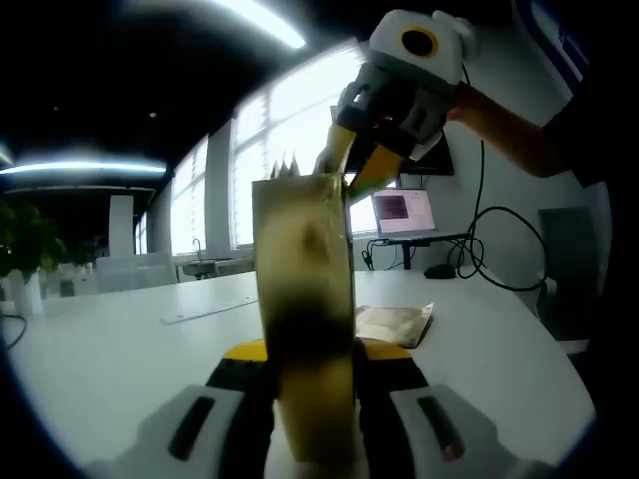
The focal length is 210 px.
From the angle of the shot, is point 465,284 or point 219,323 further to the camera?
point 465,284

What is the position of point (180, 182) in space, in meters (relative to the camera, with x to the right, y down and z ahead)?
(-2.877, -1.291, 3.442)

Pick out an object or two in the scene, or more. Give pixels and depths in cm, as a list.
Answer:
- flat packet (394, 324): 27.2 cm
- mask box (304, 329): 8.1 cm

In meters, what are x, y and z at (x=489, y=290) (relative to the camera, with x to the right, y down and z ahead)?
(0.364, 0.098, 0.347)

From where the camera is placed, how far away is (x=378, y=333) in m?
0.256

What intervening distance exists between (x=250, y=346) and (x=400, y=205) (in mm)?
1138

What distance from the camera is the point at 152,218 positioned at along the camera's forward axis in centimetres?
453.4

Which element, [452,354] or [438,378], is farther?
[452,354]

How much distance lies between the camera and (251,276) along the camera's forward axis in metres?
0.892

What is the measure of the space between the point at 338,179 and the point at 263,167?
2.302m

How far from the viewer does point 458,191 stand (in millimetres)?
1093

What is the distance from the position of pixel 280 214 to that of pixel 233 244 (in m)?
2.605

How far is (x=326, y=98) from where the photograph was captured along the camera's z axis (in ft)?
5.333

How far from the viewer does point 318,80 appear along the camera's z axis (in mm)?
1648

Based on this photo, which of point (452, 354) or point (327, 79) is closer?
point (452, 354)

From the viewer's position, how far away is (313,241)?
81mm

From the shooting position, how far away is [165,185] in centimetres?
392.0

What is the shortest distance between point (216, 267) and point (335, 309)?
1.934 m
